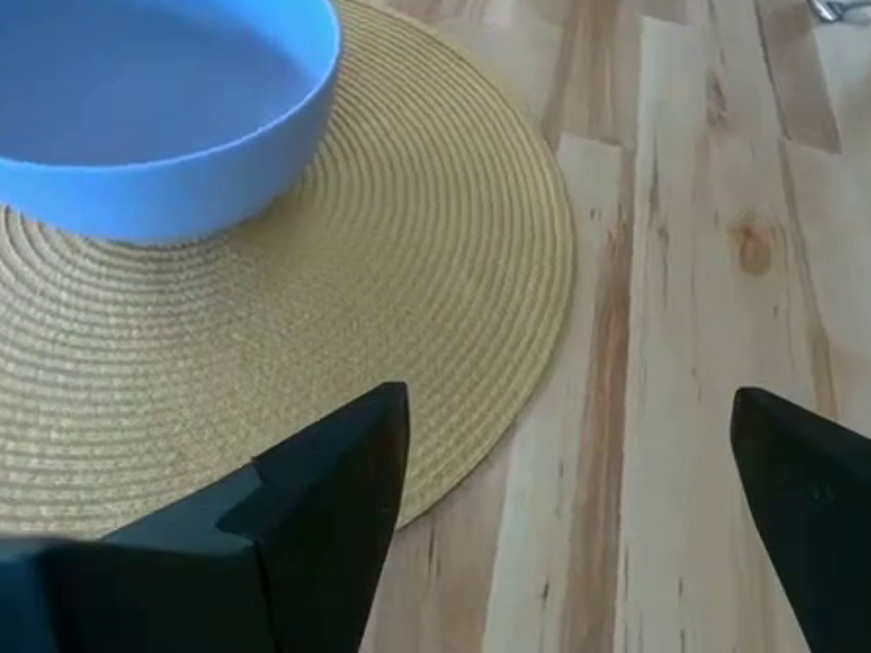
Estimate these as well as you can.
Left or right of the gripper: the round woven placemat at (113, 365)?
left
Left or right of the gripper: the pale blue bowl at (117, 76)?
left
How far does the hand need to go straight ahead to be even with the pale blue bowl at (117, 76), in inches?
about 8.2 in
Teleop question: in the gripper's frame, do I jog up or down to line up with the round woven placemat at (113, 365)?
down
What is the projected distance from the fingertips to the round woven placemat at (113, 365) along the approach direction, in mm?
about 119 mm
